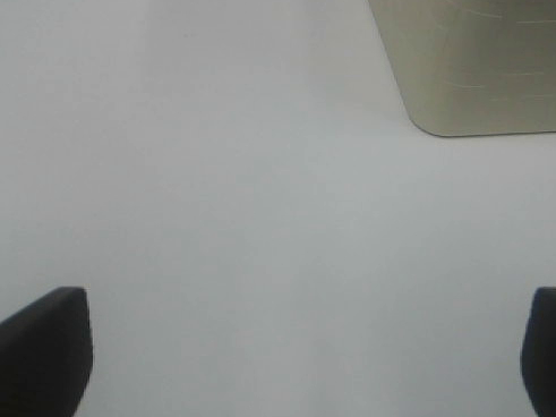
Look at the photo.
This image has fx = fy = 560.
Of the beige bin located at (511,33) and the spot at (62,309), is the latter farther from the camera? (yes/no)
no
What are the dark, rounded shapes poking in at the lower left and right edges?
The gripper's fingers
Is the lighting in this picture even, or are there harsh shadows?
Fairly even and soft
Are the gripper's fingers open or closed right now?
Open
